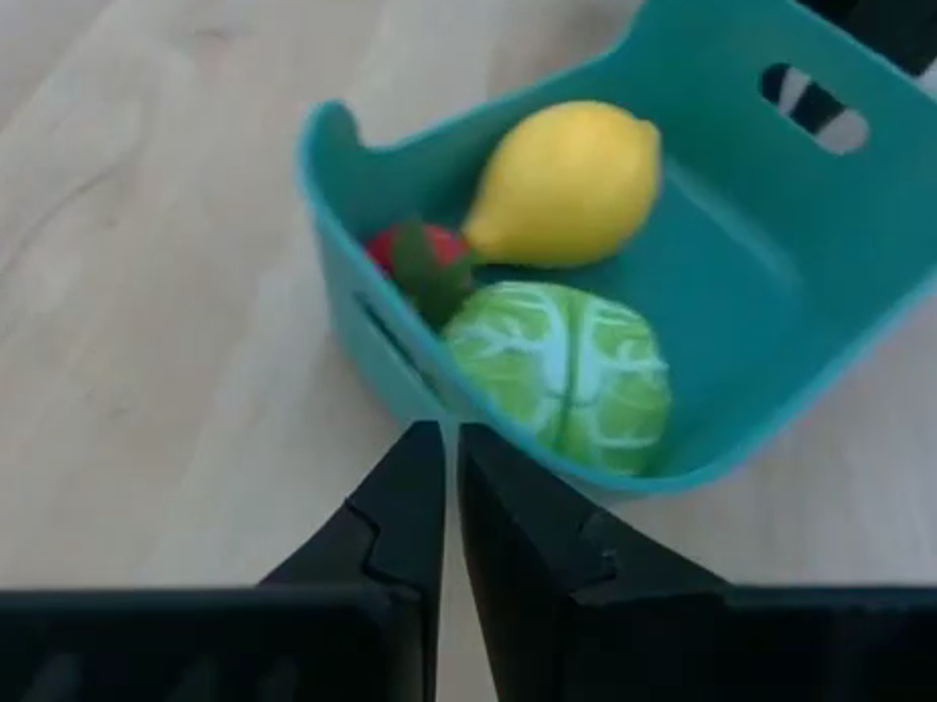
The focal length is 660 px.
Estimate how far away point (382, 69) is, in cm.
23.0
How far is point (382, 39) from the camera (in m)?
0.239
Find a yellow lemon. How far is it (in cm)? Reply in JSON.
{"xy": [572, 173], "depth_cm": 16.2}
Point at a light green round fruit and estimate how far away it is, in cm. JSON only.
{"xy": [554, 347], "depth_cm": 13.9}
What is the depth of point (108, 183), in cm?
19.0
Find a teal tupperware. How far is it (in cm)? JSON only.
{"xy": [798, 238], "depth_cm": 19.3}
